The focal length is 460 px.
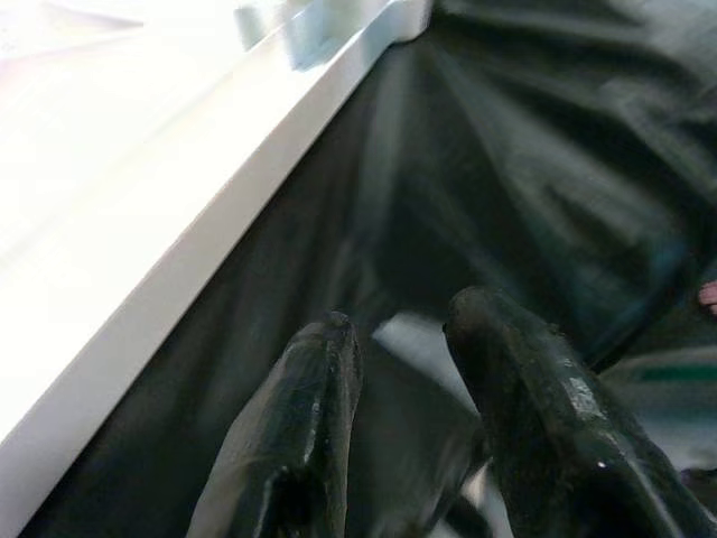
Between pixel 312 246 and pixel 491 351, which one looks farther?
pixel 312 246

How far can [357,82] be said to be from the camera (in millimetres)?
274

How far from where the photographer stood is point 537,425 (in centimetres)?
6.3

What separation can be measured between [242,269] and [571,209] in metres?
0.17

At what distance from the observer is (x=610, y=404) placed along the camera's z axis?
0.06 m

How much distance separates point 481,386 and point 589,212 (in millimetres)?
180

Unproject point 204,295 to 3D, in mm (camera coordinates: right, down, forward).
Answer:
(-65, 12, 186)

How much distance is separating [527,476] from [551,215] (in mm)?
184

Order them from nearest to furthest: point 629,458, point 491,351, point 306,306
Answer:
point 629,458 < point 491,351 < point 306,306

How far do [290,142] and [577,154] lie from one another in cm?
15.8

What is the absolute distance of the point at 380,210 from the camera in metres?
0.22

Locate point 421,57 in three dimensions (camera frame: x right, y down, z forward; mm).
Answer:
(39, -139, 301)

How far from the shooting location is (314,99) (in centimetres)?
22.9

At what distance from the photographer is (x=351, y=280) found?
0.642 ft

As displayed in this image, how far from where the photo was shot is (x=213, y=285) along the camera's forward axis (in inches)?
7.43

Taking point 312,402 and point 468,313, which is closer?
point 312,402

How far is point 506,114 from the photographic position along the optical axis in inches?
10.58

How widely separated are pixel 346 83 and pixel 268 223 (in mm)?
102

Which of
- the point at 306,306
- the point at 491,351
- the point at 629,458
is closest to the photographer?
the point at 629,458

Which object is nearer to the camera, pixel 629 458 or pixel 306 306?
pixel 629 458

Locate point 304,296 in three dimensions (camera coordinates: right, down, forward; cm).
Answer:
(-2.4, 1.2, 18.9)

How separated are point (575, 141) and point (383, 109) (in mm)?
112

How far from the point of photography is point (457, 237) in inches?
8.44
